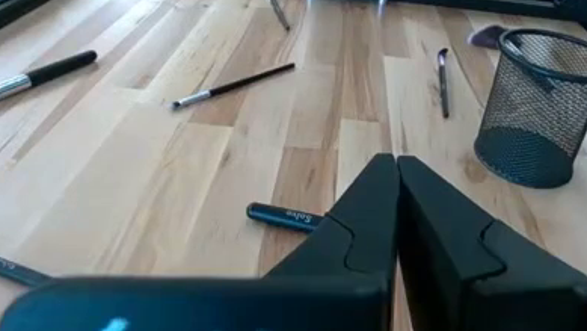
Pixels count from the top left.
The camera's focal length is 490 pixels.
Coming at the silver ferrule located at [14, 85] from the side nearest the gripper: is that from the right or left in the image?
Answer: right
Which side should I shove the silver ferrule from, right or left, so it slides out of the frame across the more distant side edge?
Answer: left
